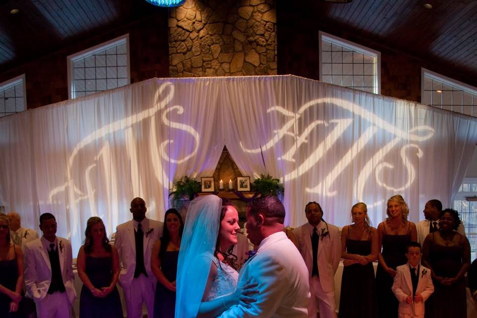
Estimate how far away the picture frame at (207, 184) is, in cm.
773.8
